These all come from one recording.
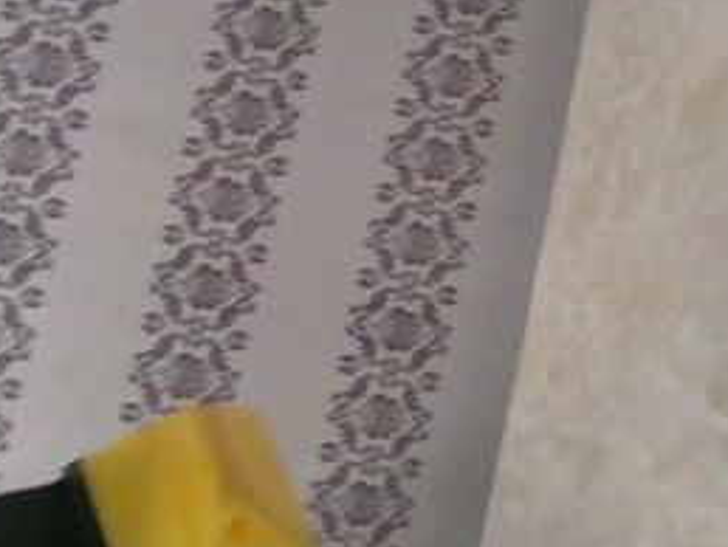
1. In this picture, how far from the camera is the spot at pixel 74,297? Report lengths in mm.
729 mm.
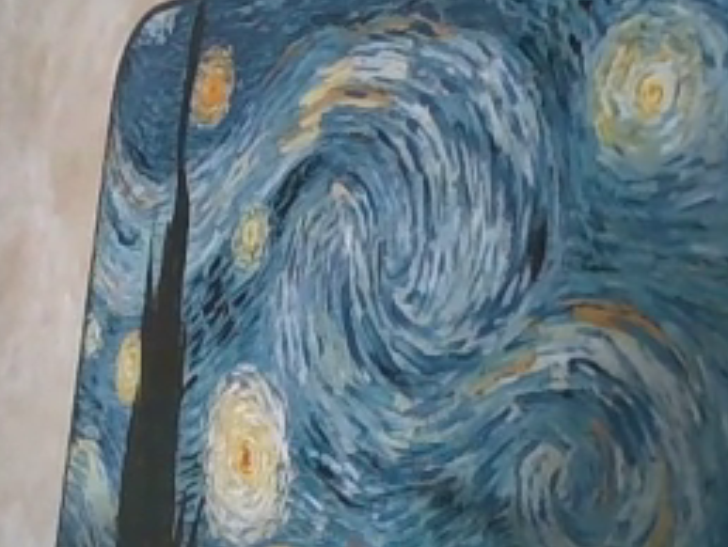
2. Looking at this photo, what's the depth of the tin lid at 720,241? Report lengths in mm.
89 mm.
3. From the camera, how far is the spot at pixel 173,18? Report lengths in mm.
178 mm.
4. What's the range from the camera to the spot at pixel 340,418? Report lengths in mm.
130 mm.
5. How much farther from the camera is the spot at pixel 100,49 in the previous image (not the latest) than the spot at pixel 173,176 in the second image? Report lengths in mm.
562 mm.
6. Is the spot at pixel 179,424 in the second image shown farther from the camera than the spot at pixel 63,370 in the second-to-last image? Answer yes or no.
No.
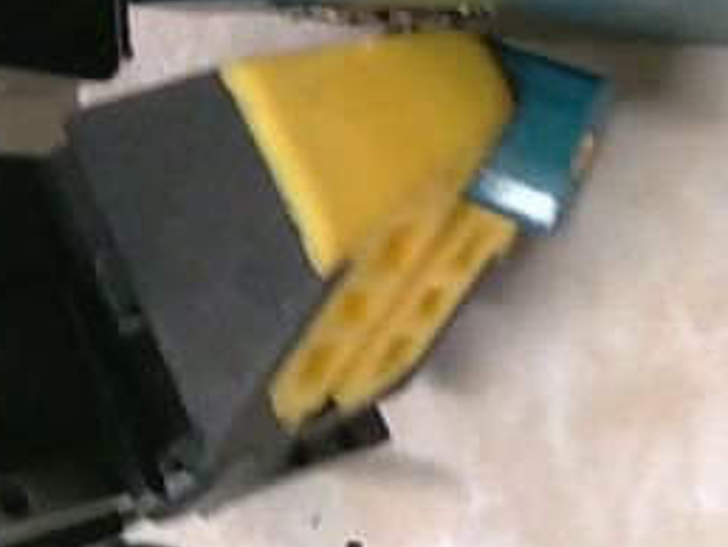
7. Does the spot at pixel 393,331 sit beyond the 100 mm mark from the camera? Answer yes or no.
Yes.
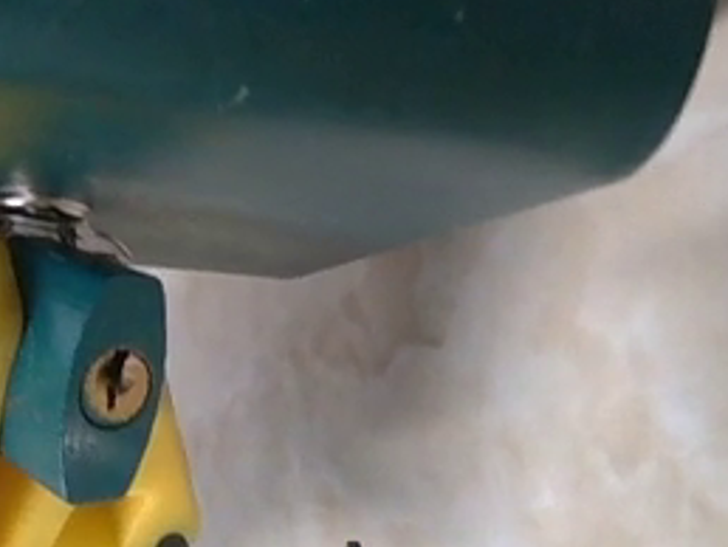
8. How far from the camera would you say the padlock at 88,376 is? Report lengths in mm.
116 mm.
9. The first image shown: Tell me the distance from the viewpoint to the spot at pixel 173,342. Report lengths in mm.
737 mm.
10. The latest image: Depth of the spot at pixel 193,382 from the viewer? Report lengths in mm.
360 mm.
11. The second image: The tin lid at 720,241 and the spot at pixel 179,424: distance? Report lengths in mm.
94 mm.
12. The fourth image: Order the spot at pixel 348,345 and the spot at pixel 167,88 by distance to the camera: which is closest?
The spot at pixel 167,88.
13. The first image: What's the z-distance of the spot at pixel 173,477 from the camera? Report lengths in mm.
191 mm.
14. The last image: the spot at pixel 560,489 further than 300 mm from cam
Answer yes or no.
No.
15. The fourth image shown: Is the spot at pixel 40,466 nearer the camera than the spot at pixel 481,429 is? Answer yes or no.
Yes.
